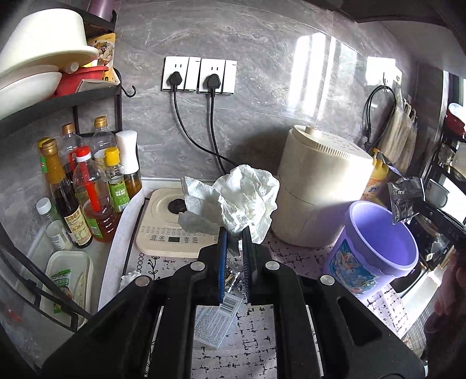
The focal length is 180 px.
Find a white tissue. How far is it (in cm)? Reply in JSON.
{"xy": [241, 198], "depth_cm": 13.3}
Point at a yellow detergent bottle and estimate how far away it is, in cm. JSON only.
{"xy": [381, 169], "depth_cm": 52.0}
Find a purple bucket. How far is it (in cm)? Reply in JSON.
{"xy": [374, 252], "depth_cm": 19.5}
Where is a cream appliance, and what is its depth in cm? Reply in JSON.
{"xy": [160, 236], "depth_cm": 35.5}
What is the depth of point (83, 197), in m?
0.27
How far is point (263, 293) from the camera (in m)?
0.06
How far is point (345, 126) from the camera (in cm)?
49.1
